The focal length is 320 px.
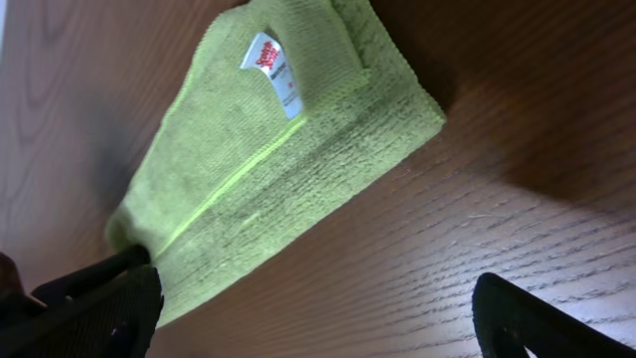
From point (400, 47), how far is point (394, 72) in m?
0.016

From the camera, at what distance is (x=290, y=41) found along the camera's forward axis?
0.465 feet

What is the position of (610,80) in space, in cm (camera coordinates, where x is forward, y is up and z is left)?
(10.3, 3.1, -9.5)

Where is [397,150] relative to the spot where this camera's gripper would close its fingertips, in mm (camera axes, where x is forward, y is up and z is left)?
(41, 46, -35)

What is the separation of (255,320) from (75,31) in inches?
12.32

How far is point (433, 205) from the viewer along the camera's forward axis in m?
0.144

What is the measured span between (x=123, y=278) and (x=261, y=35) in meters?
0.114

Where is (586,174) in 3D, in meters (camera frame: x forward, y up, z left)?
(0.111, 0.001, -0.095)

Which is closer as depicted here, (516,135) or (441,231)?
(516,135)

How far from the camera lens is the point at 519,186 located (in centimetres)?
12.3

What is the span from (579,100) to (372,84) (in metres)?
0.073

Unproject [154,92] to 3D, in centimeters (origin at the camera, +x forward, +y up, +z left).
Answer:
(24.8, 6.5, 12.4)

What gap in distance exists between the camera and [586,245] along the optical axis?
0.378ft

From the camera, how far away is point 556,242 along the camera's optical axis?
120 mm

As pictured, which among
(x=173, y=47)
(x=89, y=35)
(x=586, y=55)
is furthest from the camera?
(x=89, y=35)

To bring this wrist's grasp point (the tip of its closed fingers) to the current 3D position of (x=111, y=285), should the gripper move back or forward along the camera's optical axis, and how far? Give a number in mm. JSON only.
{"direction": "back", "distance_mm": 18}

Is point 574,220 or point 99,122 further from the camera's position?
point 99,122

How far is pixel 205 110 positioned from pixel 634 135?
0.188 m

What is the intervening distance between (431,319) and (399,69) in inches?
4.63

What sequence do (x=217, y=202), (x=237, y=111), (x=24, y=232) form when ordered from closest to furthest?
(x=237, y=111) → (x=217, y=202) → (x=24, y=232)

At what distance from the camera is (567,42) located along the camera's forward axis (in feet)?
0.351

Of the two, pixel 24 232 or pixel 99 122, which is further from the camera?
pixel 24 232

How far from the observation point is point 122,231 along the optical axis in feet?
0.953

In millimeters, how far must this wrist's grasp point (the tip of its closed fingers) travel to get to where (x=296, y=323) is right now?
131

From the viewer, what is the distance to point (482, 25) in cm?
12.0

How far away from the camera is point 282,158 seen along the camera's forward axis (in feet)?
0.549

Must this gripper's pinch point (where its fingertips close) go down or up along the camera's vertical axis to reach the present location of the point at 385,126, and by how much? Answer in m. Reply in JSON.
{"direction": "up", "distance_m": 0.056}
